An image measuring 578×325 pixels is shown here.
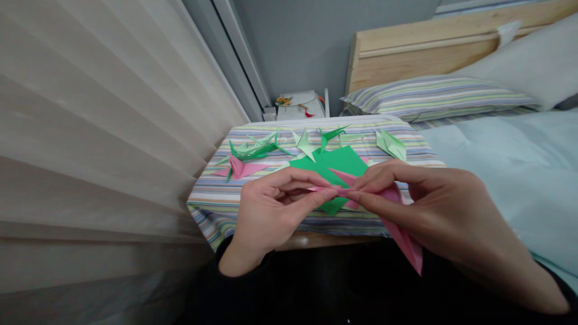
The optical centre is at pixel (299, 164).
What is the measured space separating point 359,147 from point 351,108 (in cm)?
76.9

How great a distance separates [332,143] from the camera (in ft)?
1.16

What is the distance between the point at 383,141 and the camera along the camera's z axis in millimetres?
317

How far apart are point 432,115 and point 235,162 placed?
2.765 ft

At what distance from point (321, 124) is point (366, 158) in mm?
194

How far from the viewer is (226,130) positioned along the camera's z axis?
1.524ft

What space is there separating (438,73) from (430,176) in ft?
4.14

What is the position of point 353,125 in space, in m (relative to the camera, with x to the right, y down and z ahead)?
(0.151, -0.146, 0.403)

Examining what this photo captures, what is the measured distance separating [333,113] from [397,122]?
95.0cm

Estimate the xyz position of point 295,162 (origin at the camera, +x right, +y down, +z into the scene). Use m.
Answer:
(-0.010, -0.005, 0.313)

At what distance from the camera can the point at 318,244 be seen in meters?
0.42

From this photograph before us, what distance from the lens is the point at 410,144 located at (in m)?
0.31

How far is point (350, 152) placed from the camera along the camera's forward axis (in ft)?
1.02

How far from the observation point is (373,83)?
33.54 inches

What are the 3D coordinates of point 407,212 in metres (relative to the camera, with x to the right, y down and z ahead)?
(0.082, 0.049, 0.109)

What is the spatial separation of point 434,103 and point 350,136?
57.8 centimetres

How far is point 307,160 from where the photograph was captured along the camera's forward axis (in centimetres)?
31.5

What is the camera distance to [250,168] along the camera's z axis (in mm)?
313
